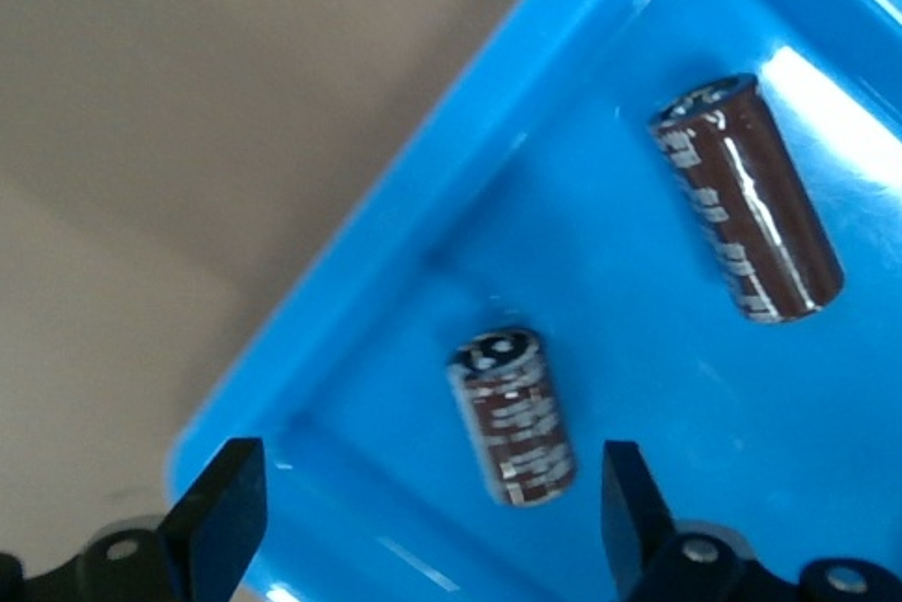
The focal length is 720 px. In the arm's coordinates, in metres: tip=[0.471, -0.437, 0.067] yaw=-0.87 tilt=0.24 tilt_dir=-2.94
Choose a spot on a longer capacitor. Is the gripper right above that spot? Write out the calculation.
Longer capacitor: at (746, 198)
Going straight down, the gripper lands at: (459, 388)
Gap right in the picture ~ 0.074 m
Gap up in the picture ~ 0.059 m
Picture right, in the arm's axes = (cos(yaw), sin(yaw)) = (cos(-0.87), sin(-0.87)) = (0.645, -0.764)
Picture up, in the arm's axes = (-sin(yaw), cos(yaw)) = (0.764, 0.645)
Move = gap right * picture right + gap up * picture up = 0.074 * (0.645, -0.764) + 0.059 * (0.764, 0.645) = (0.093, -0.018) m
Target = tip + move = (0.471, -0.437) + (0.093, -0.018) = (0.564, -0.455) m
Distance to move = sqrt(0.093**2 + (-0.018)**2) = 0.095 m
Lined up (within 0.02 m)? 0.095 >= 0.02, so no
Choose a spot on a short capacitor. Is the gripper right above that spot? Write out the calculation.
Short capacitor: at (513, 412)
Going straight down, the gripper lands at: (459, 388)
Gap right in the picture ~ 0.016 m
Gap up in the picture ~ -0.004 m
Picture right, in the arm's axes = (cos(yaw), sin(yaw)) = (cos(-0.87), sin(-0.87)) = (0.645, -0.764)
Picture up, in the arm's axes = (-sin(yaw), cos(yaw)) = (0.764, 0.645)
Move = gap right * picture right + gap up * picture up = 0.016 * (0.645, -0.764) + (-0.004) * (0.764, 0.645) = (0.007, -0.015) m
Target = tip + move = (0.471, -0.437) + (0.007, -0.015) = (0.478, -0.452) m
Distance to move = sqrt(0.007**2 + (-0.015)**2) = 0.017 m
Lined up (within 0.02 m)? 0.017 < 0.02, so yes
